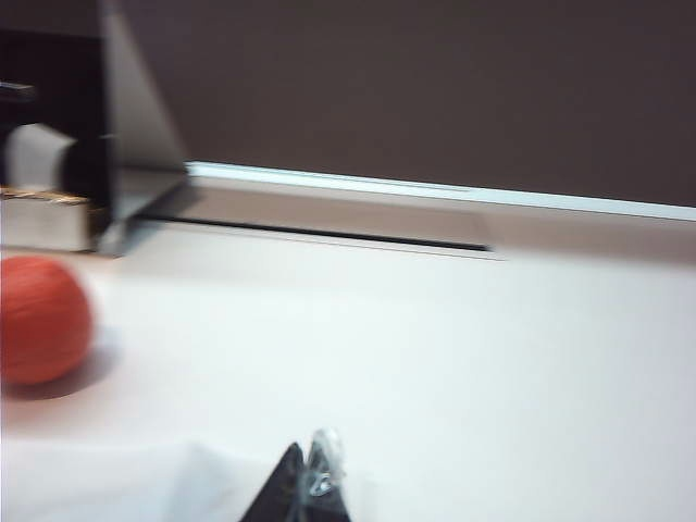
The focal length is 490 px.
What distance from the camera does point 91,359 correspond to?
12.68 inches

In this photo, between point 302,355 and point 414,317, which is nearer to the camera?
point 302,355

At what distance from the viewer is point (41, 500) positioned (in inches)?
9.11

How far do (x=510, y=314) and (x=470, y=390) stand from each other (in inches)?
4.26

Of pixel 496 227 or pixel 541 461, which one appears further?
pixel 496 227

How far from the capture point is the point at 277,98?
1.870 ft

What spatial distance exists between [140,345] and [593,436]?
0.296m

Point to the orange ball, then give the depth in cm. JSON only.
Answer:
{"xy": [41, 319], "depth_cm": 26.9}

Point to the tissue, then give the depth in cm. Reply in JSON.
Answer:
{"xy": [131, 484], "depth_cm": 24.3}

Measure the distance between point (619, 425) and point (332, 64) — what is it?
1.444 feet

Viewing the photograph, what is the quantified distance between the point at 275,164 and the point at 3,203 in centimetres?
28.5

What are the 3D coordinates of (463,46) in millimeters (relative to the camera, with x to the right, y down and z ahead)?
(117, -228, 531)

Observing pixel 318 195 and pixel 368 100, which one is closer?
pixel 368 100

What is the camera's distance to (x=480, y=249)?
51.2 cm

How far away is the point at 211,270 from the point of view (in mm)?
431

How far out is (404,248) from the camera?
499 millimetres

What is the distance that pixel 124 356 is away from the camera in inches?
12.86

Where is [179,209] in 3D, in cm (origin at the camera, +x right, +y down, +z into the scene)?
(-18.8, -5.4, 53.4)

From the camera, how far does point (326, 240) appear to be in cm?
49.9
